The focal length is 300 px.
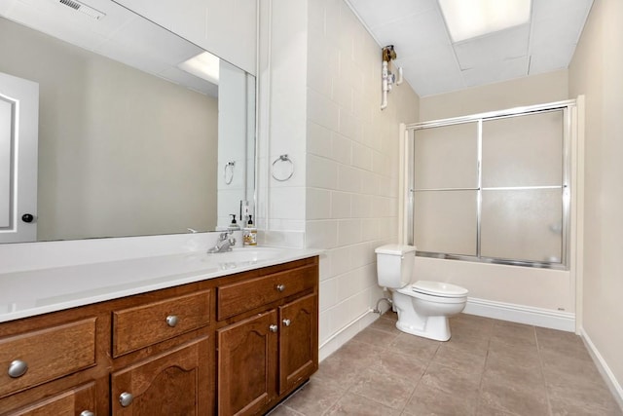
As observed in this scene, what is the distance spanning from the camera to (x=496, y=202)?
3139 millimetres

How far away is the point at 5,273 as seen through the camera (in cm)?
103

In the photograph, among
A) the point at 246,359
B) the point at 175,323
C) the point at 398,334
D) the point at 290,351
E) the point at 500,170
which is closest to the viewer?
the point at 175,323

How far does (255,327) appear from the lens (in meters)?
1.30

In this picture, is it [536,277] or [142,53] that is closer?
[142,53]

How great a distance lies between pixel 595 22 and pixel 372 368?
9.33 ft

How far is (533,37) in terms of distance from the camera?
8.52 ft

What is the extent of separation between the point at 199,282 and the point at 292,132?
1.14 meters

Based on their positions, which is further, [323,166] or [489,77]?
[489,77]

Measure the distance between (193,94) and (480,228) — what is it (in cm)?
299

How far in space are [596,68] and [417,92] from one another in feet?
6.13

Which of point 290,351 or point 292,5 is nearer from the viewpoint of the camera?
point 290,351

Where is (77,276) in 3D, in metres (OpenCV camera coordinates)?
(-0.90, 0.26, 1.15)

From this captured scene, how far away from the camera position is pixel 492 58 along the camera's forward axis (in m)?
2.97

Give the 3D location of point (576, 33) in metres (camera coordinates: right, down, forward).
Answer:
(2.23, -1.47, 2.52)

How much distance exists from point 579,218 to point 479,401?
5.95ft

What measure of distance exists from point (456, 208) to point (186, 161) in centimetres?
295

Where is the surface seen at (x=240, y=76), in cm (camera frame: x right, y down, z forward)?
(-46, -85, 195)

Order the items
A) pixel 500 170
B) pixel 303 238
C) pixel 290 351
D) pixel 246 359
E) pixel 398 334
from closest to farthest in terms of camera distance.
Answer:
pixel 246 359 → pixel 290 351 → pixel 303 238 → pixel 398 334 → pixel 500 170

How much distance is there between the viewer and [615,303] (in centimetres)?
167

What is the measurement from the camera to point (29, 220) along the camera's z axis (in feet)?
3.66

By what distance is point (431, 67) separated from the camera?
3.16m

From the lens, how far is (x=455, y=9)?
225cm
